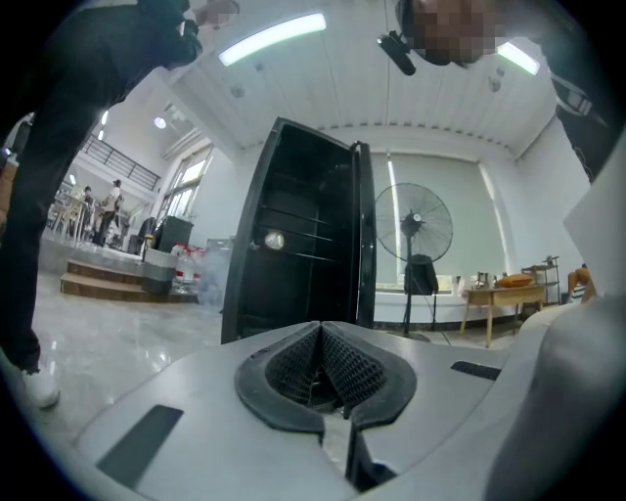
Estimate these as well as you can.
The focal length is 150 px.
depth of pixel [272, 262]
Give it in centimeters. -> 64.1 centimeters
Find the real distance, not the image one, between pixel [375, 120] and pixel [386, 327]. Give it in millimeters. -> 2888 millimeters
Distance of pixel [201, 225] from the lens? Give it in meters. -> 2.512 meters
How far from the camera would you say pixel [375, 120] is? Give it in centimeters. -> 180.5 centimeters
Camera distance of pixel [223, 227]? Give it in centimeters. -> 229.7 centimeters
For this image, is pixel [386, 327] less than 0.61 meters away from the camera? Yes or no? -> no
